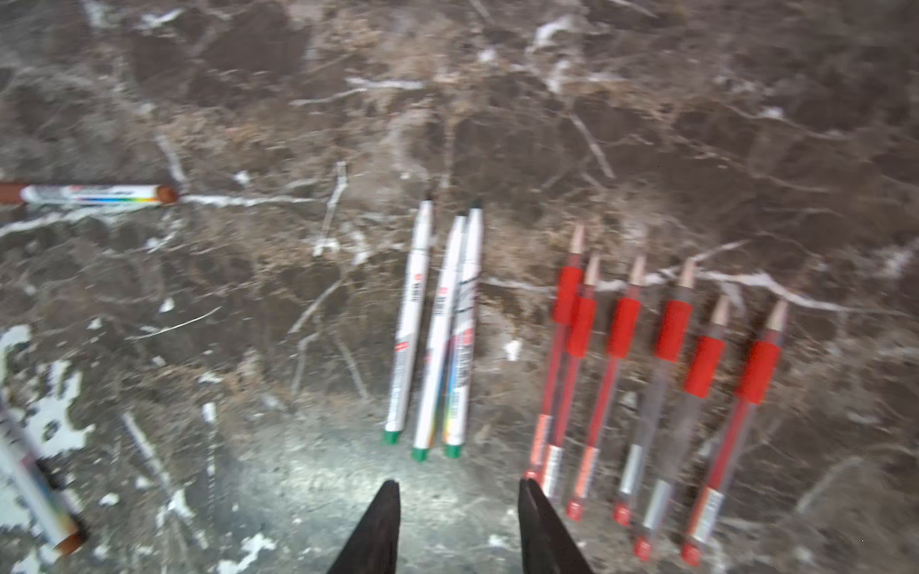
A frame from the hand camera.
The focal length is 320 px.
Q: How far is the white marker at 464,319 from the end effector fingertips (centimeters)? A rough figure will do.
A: 9 centimeters
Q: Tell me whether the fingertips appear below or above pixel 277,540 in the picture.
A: above
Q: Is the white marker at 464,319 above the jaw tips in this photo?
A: yes
